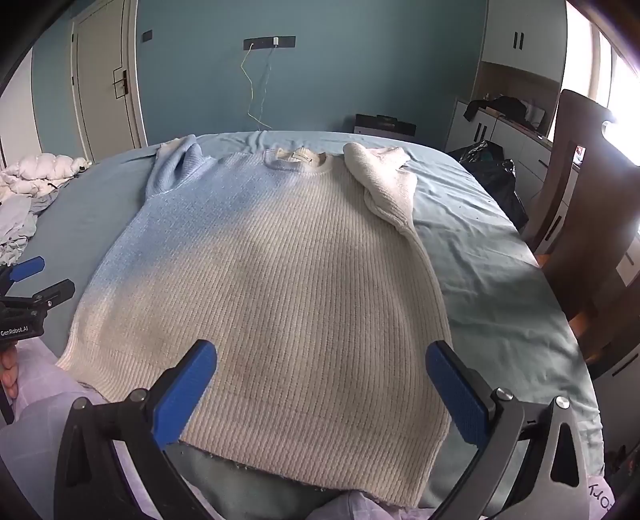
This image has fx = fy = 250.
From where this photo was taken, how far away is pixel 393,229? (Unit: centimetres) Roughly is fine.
28cm

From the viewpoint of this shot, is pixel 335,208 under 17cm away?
no

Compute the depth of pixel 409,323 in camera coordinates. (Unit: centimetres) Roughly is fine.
20cm

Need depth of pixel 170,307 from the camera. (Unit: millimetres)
192mm

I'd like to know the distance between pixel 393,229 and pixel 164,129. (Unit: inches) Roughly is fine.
69in

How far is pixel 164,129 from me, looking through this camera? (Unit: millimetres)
1178mm

